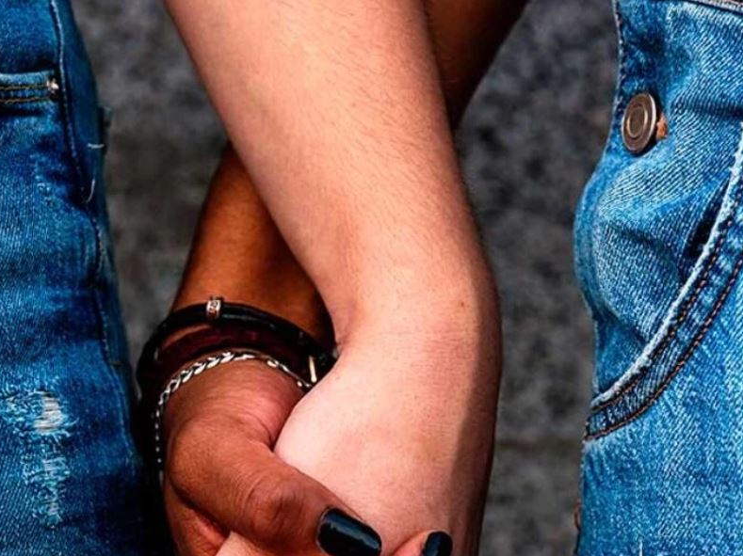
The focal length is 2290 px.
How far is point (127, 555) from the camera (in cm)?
80.9
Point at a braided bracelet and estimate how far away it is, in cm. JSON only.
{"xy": [197, 373], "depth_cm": 85.6}
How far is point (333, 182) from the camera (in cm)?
81.1
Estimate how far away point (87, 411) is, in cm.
80.1
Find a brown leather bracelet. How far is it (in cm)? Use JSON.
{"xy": [220, 338], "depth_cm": 86.6}
